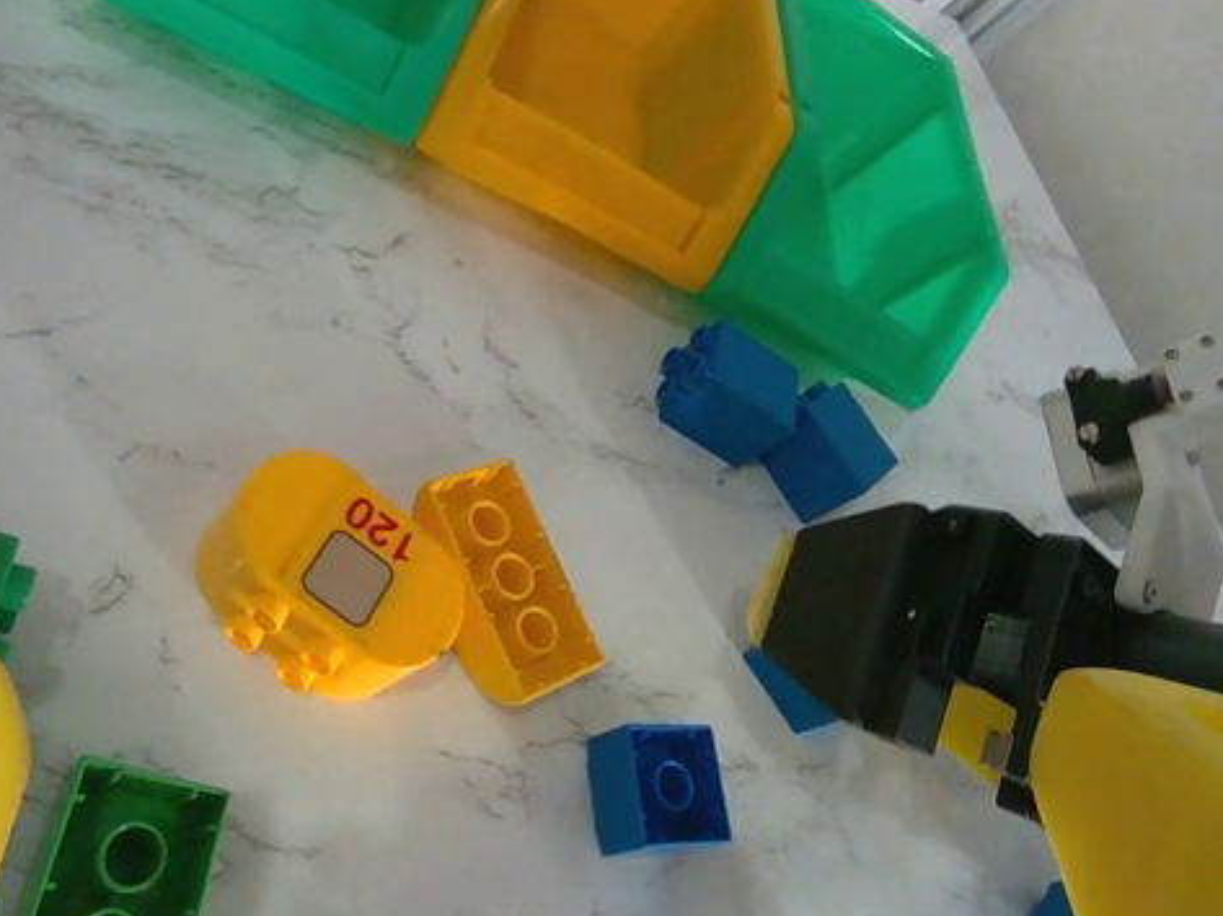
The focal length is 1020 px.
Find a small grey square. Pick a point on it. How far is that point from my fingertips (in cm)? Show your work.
Where the fingertips would meet: at (529, 717), depth ≈ 9.5 cm
Small grey square: at (347, 575), depth ≈ 24.0 cm
Forward = object depth - fingertip depth = 24.0 - 9.5 = 14.5 cm
Right of the fingertips ≈ -4.1 cm
Down from the fingertips ≈ 1.1 cm
Distance = √(forward² + right² + down²) = √(14.5² + (-4.1)² + 1.1²) = 15.1 cm
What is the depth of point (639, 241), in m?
0.363
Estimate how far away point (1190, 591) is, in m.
0.261
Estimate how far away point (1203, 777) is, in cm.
7.3
